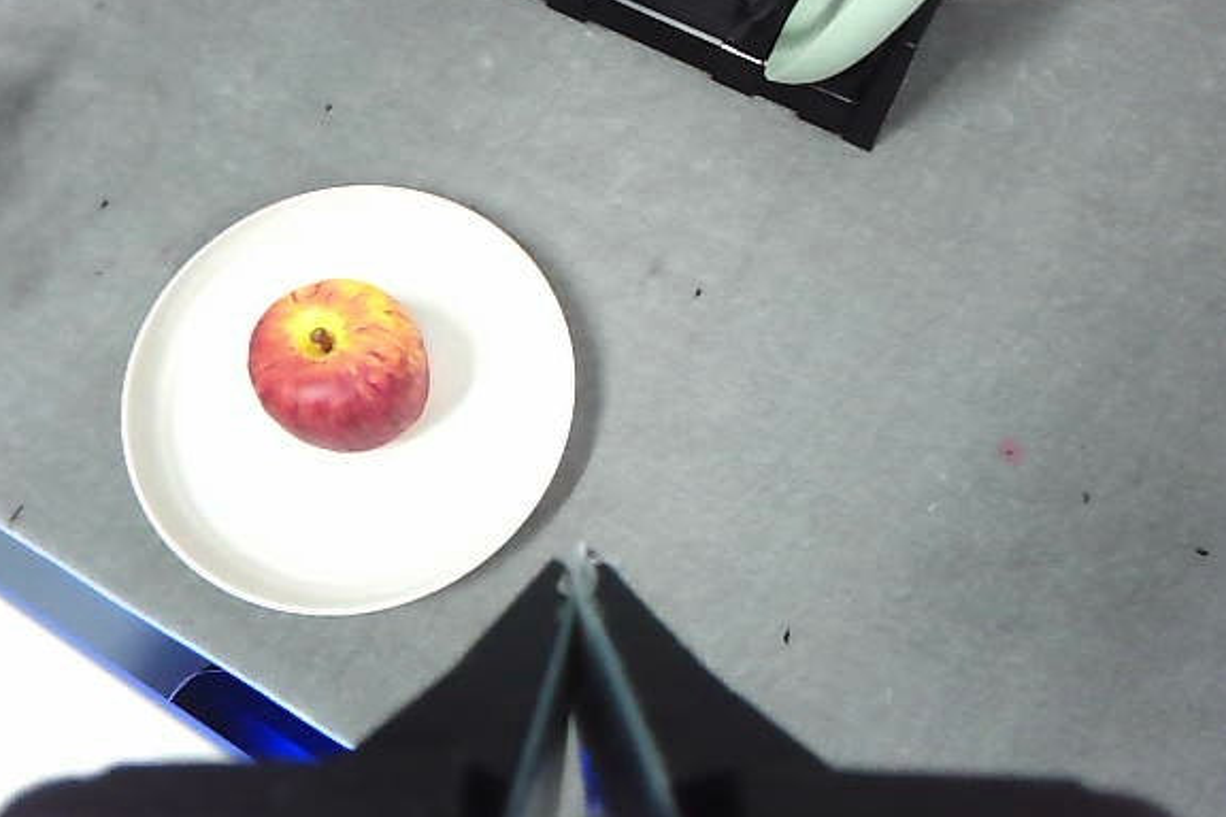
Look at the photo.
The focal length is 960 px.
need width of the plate ~201 millimeters
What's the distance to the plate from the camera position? ~433 millimeters
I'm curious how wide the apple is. ~72 millimeters
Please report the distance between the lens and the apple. ~382 millimeters
